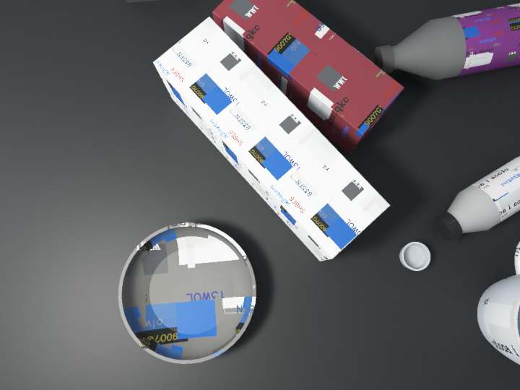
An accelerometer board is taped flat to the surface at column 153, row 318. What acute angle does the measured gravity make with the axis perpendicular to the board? Approximately 32 degrees
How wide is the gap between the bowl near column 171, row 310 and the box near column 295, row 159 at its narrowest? Approximately 56 mm
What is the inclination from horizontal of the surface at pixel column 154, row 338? Approximately 50 degrees
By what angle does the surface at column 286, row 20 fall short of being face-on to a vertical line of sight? Approximately 0 degrees
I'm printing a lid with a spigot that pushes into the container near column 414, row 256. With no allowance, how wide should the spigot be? Approximately 27 mm
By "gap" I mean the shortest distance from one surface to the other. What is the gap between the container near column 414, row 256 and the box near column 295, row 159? Approximately 50 mm
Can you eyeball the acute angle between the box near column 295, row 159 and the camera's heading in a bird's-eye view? Approximately 39 degrees
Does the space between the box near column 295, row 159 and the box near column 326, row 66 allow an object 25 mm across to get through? No
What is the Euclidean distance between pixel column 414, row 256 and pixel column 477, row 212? Approximately 81 mm
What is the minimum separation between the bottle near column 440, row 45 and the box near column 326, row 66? Approximately 19 mm
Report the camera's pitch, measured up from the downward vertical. Approximately 10 degrees
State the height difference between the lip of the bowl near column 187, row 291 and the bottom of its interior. Approximately 30 mm
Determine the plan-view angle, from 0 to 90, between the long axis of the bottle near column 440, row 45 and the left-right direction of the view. Approximately 11 degrees
